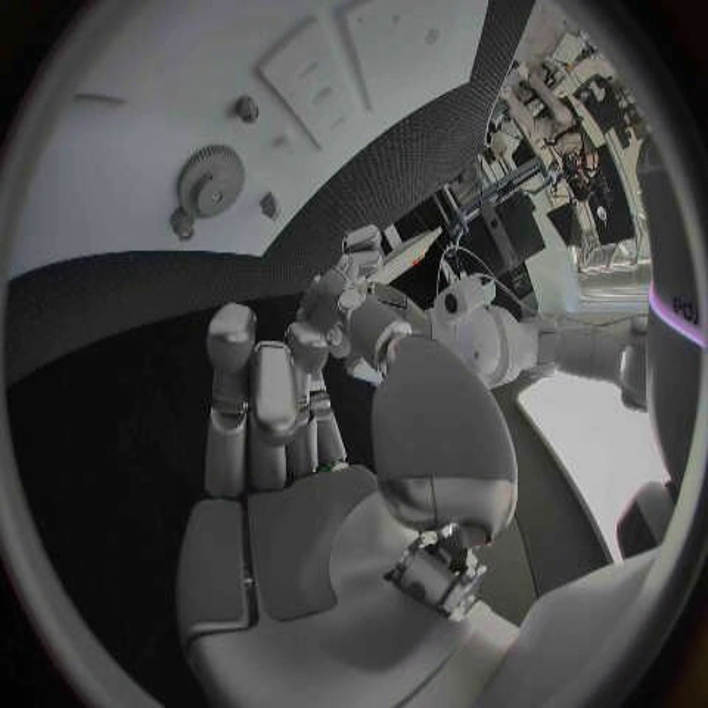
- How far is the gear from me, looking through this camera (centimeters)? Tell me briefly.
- Looks like 11.4 cm.
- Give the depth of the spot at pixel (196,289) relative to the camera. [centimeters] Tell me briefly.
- The camera is 24.7 cm from the spot at pixel (196,289).
